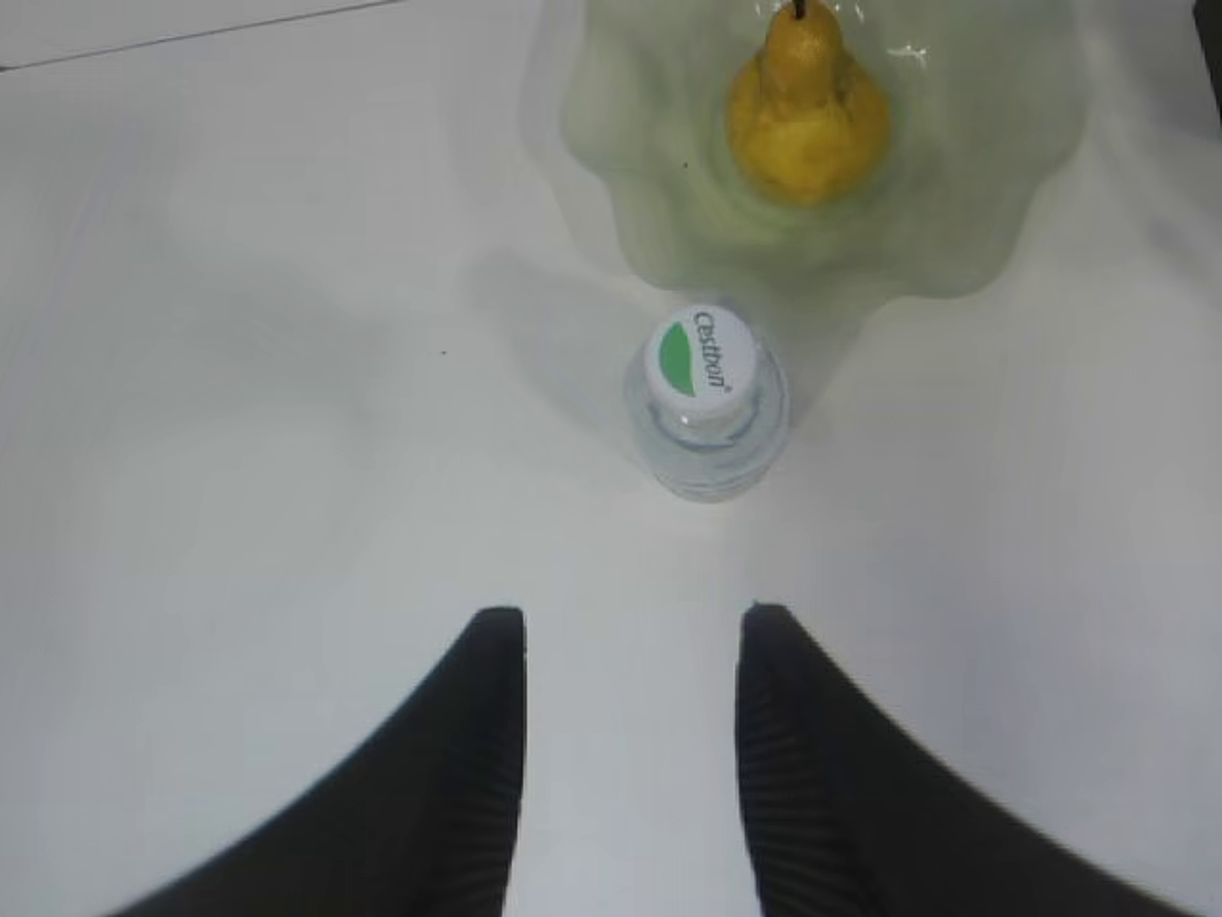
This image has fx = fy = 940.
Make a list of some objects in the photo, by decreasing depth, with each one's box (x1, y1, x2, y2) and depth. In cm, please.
1. translucent green bowl: [561, 0, 1085, 315], 42.9 cm
2. yellow pear: [726, 0, 890, 206], 39.3 cm
3. clear plastic water bottle: [626, 306, 790, 502], 26.1 cm

